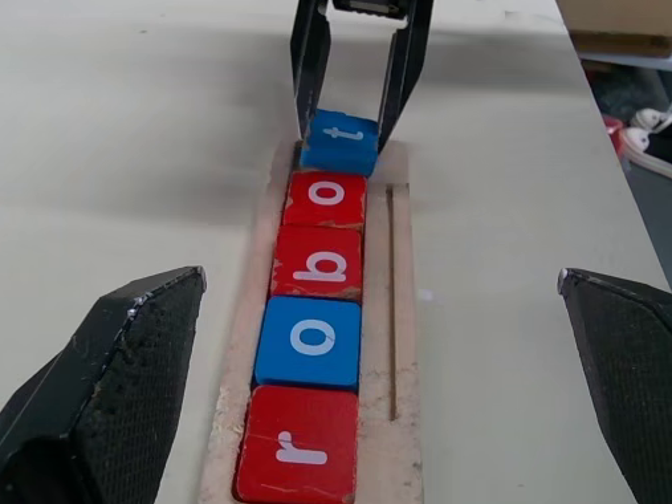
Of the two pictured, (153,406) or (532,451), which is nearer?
(153,406)

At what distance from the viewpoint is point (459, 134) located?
25.4cm

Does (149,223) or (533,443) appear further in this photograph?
(149,223)

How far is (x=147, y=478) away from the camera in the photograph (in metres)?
0.074

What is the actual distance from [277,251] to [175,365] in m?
0.103

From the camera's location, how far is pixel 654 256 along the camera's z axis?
204mm

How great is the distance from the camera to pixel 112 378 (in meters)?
0.065

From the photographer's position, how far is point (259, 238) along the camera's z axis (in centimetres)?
20.1

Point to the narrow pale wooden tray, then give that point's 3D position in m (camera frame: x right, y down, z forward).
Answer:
(399, 366), at (0.020, 0.036, 0.165)

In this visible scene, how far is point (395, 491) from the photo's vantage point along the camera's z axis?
0.455 ft

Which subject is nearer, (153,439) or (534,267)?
(153,439)

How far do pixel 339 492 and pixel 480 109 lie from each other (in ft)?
0.678

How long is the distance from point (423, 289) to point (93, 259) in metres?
0.122

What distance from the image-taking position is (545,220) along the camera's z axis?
0.216 m

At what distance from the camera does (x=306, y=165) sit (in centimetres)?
21.8

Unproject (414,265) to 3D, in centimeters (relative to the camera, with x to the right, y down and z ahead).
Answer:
(2.9, 0.5, 19.8)

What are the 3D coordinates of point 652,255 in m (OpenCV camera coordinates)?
(0.125, 0.001, 0.204)

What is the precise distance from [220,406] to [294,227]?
71 millimetres
